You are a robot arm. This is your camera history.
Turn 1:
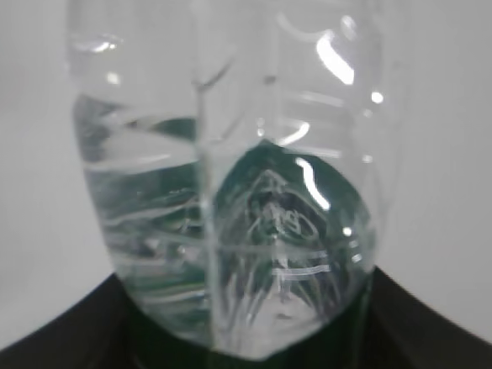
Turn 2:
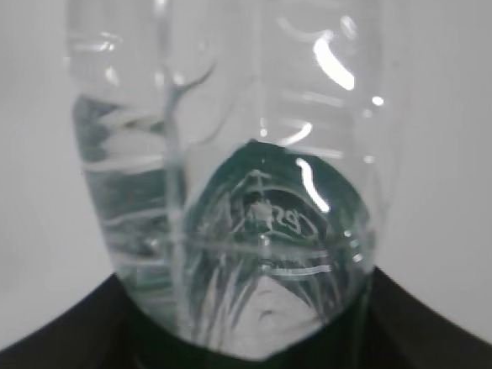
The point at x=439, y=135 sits 27 cm from the camera.
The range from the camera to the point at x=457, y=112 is 27 cm.
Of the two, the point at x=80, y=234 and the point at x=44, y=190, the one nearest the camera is the point at x=44, y=190.
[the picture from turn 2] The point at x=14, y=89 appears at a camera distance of 22 cm.
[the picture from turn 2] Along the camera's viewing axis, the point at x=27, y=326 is 24 cm out.
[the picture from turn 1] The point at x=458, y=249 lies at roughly 27 cm from the camera.
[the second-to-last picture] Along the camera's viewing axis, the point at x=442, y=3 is 27 cm out.
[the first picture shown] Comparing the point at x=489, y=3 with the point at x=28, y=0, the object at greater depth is the point at x=489, y=3.
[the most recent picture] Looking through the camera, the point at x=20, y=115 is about 22 cm away.
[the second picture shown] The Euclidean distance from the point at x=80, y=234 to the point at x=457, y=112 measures 27 cm.
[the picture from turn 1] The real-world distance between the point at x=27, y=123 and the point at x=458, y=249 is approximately 27 cm.
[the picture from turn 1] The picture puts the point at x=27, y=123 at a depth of 23 cm.
